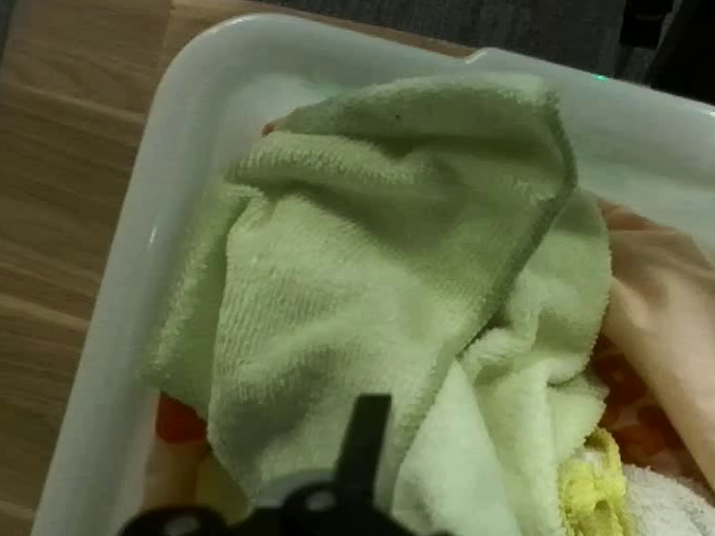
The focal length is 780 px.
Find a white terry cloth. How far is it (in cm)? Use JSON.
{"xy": [682, 533], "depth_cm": 25.0}
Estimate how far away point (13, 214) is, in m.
0.624
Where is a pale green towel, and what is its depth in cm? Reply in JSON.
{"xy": [402, 279], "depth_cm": 24.6}
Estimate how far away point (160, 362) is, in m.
0.253
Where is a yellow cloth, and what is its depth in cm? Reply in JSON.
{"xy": [602, 522], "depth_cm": 23.4}
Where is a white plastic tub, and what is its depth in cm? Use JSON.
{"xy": [127, 248], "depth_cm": 24.5}
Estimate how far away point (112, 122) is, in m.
0.617
